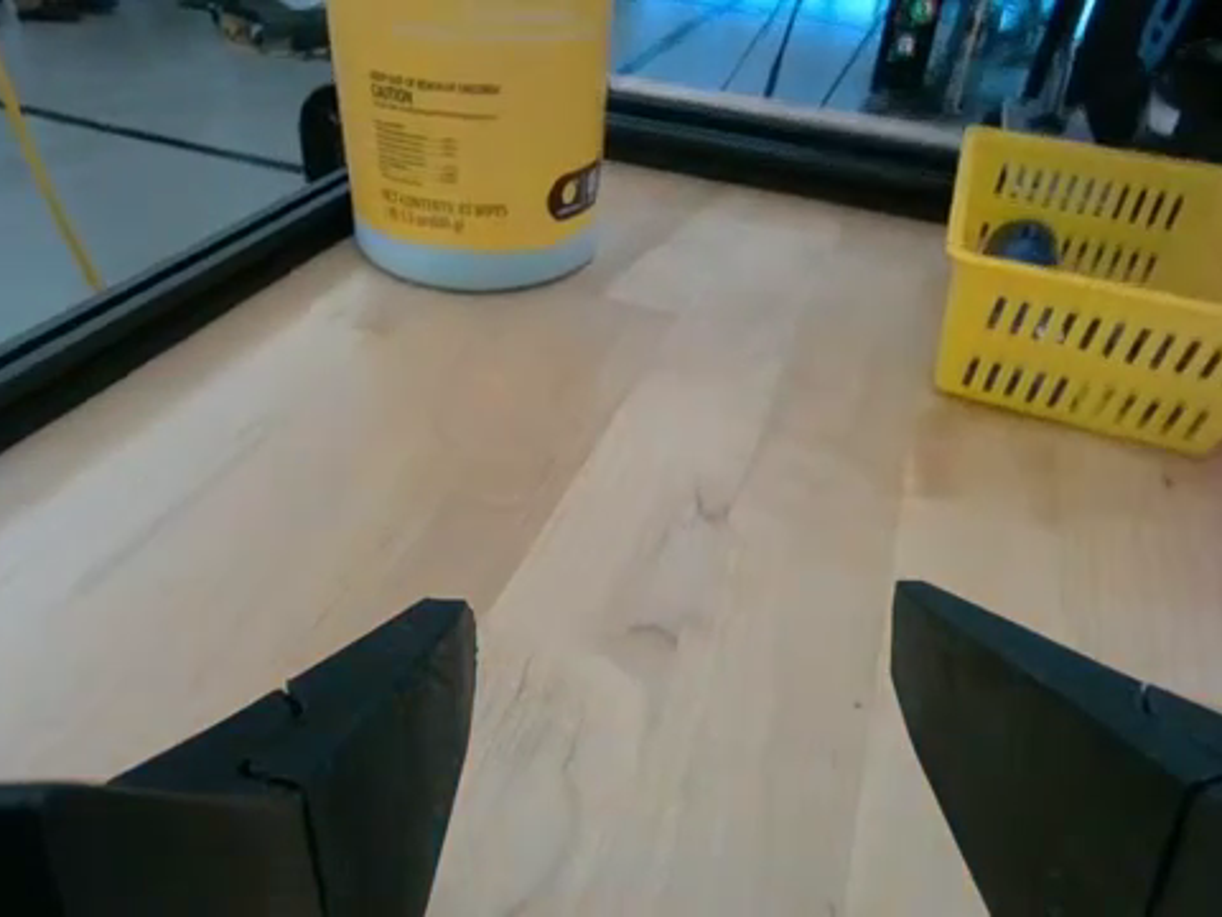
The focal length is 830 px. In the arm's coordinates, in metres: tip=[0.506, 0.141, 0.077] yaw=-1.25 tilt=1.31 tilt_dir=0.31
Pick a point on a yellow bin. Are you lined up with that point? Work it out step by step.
Yellow bin: pixel (1129, 304)
Going straight down, the gripper lands at: (632, 902)
Error right in the picture ≈ 0.150 m
Error up in the picture ≈ 0.154 m
Picture right, in the arm's axes = (cos(yaw), sin(yaw)) = (cos(-1.25), sin(-1.25)) = (0.315, -0.949)
Picture up, in the arm's axes = (-sin(yaw), cos(yaw)) = (0.949, 0.315)
Move = error right × picture right + error up × picture up = 0.150 × (0.315, -0.949) + 0.154 × (0.949, 0.315) = (0.193, -0.094) m
New position = tip + move = (0.506, 0.141) + (0.193, -0.094) = (0.699, 0.047) m
Length of the move = √(0.193² + (-0.094)²) = 0.215 m
Lined up (within 0.02 m)? 0.215 ≥ 0.02, so no
